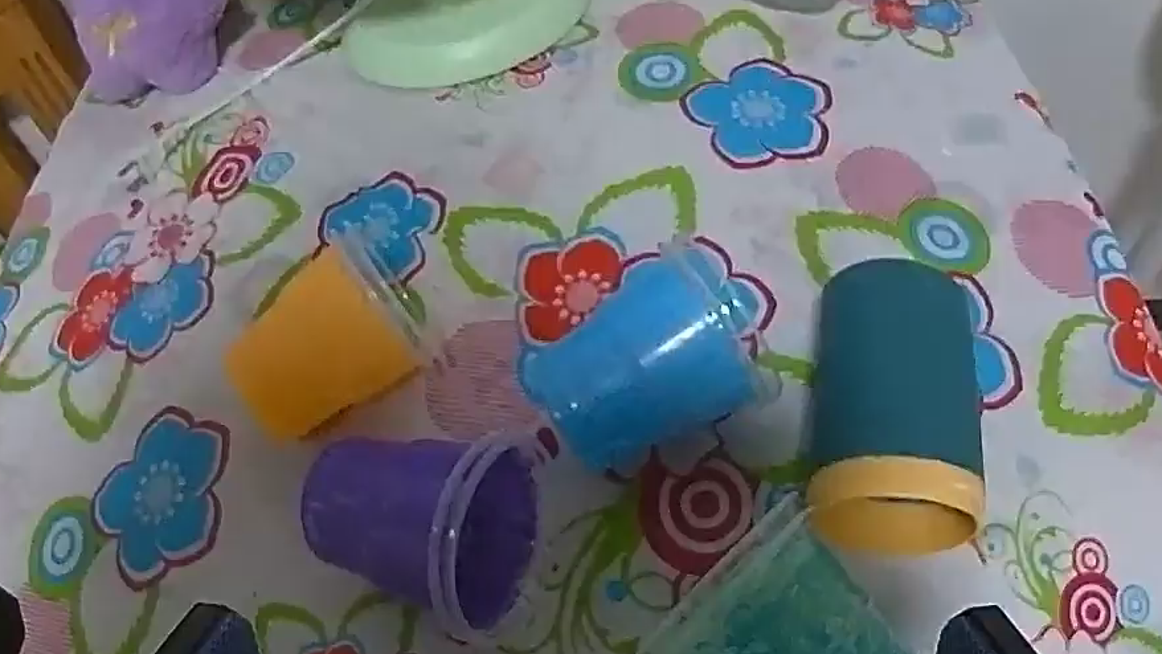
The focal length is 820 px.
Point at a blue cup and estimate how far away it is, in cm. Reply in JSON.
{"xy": [657, 362], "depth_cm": 29.6}
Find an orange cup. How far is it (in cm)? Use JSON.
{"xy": [334, 343], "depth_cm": 32.5}
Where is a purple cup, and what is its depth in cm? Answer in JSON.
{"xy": [437, 523], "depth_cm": 25.8}
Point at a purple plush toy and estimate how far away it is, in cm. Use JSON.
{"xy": [142, 3], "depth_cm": 47.7}
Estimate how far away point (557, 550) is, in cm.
32.4
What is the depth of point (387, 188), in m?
0.446
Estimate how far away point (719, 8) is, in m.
0.497
